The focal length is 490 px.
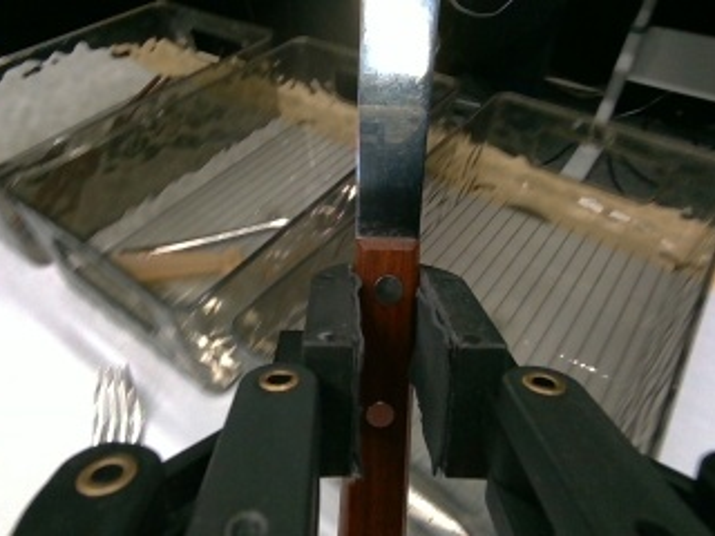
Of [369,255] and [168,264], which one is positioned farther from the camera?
[168,264]

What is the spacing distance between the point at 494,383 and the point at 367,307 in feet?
0.087

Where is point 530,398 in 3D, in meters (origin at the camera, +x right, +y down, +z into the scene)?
(0.023, 0.017, 0.065)

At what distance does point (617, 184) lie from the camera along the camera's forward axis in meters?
0.330

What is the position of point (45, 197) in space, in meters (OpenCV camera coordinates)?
(-0.199, -0.045, 0.300)

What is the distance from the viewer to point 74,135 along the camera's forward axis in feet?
0.994

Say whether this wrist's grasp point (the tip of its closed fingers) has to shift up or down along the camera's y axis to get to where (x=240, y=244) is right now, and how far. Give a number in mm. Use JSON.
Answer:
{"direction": "up", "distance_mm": 23}

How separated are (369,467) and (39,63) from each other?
1.536 feet

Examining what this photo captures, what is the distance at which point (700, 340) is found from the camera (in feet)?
0.940

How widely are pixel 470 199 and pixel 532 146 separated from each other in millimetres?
58

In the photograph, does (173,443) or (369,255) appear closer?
(369,255)

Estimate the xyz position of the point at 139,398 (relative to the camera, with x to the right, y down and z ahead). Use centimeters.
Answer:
(-11.8, 7.1, 25.6)

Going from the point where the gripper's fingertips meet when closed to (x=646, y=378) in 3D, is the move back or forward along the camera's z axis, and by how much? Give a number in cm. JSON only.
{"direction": "forward", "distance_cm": 11.9}

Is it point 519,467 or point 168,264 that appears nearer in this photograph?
point 519,467

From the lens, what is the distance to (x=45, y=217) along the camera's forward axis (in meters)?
0.248

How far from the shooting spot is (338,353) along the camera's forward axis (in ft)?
0.228

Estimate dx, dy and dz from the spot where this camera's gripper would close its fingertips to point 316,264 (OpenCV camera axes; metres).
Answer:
(-0.024, -0.008, 0.122)

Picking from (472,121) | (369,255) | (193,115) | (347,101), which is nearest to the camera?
(369,255)

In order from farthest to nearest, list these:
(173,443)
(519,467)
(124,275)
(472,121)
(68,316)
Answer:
(472,121) > (68,316) > (173,443) > (124,275) > (519,467)

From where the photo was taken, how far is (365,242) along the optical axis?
87 mm

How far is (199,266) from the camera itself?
1.060 feet

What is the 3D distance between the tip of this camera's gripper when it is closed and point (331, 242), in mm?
127

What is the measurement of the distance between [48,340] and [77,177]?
0.107 m

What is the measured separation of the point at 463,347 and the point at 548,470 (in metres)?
0.020

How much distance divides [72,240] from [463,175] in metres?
0.256

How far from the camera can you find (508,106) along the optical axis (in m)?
0.340

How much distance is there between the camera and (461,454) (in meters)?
0.073
